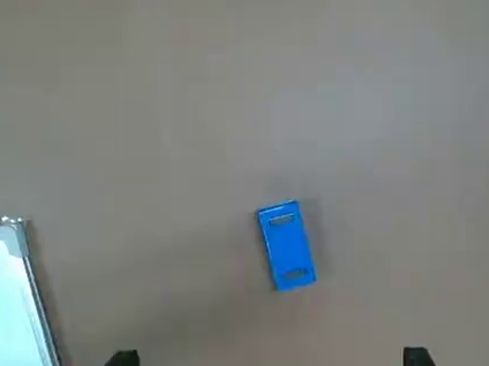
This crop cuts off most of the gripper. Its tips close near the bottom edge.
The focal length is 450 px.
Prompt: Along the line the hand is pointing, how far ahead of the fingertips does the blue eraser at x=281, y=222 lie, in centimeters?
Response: 40.6 centimeters

